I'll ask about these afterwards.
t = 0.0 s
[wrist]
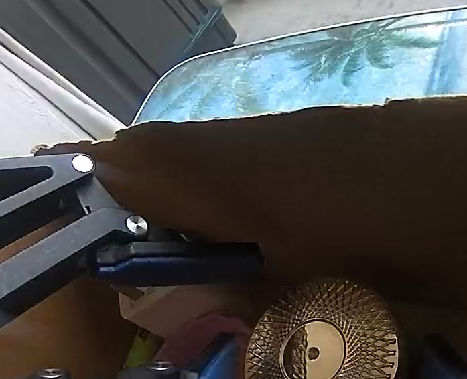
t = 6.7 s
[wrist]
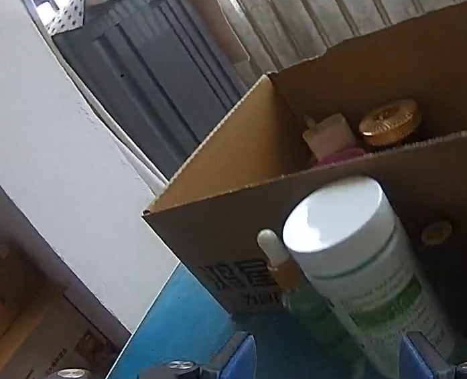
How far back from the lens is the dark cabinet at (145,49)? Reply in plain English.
Somewhere near 1.29 m.
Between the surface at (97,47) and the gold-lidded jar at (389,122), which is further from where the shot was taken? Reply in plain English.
The more distant is the surface at (97,47).
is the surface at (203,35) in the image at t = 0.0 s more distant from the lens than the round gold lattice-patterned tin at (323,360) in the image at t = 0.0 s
yes
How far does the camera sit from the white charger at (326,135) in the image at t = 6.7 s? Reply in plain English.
0.45 m from the camera.
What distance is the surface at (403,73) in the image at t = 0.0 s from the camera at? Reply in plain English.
Approximately 0.27 m.
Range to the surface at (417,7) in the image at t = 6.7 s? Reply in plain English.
1.74 m.
